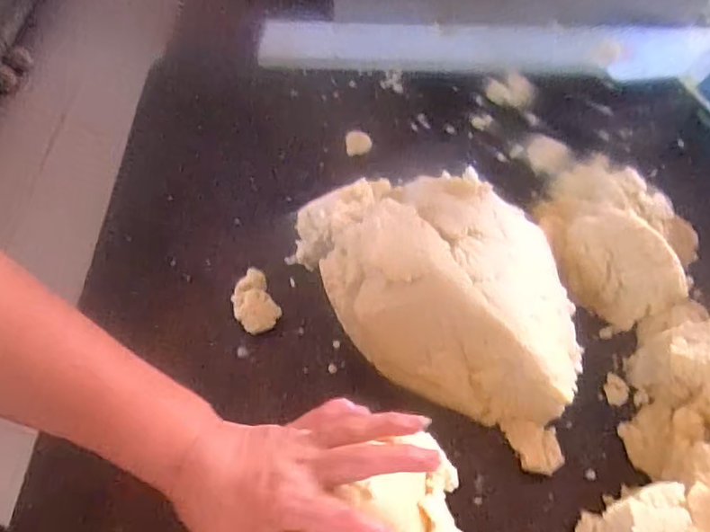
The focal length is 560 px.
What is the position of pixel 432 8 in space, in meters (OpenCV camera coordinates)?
(0.138, -0.460, 1.002)

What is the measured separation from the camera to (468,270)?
47.4 centimetres

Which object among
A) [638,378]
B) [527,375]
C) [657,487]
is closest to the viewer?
[657,487]

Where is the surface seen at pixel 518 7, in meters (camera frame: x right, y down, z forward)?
(0.284, -0.449, 0.974)

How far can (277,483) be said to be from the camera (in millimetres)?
346

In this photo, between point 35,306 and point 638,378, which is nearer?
point 35,306

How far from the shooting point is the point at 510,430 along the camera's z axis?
0.498 m

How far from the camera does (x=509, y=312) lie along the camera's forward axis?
1.546 ft

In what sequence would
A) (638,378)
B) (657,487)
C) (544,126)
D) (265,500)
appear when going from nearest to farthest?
(265,500) < (657,487) < (638,378) < (544,126)

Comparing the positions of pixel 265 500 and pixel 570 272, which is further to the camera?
pixel 570 272

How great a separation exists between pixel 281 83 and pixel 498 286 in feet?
1.517

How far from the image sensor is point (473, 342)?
458mm

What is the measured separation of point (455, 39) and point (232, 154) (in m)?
0.541

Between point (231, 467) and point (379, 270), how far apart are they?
0.643ft

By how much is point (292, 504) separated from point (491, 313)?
21.2 centimetres

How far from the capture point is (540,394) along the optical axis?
0.472 metres

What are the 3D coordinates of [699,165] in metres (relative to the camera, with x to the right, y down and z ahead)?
(0.452, -0.132, 0.736)

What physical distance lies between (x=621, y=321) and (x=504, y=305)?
182 millimetres

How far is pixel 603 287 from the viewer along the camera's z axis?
573 mm

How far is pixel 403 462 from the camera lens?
1.179ft

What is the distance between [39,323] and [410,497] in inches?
10.63

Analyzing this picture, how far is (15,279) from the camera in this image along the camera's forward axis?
1.139 feet

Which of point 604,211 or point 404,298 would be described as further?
point 604,211
